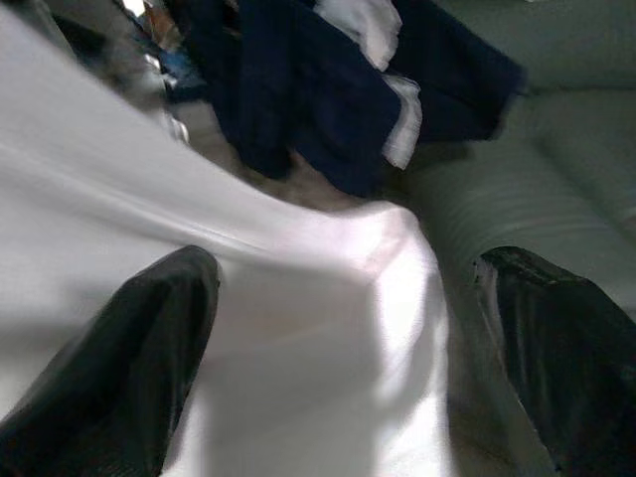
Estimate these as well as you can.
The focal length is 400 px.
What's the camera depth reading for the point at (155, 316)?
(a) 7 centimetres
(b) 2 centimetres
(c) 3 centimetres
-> a
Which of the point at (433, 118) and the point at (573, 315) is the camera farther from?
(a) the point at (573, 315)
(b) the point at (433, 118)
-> b
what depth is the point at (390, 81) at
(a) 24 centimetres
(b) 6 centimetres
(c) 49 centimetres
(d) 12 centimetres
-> c
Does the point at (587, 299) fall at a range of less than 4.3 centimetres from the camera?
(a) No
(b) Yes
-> a
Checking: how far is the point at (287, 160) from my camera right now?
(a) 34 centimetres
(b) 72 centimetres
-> b
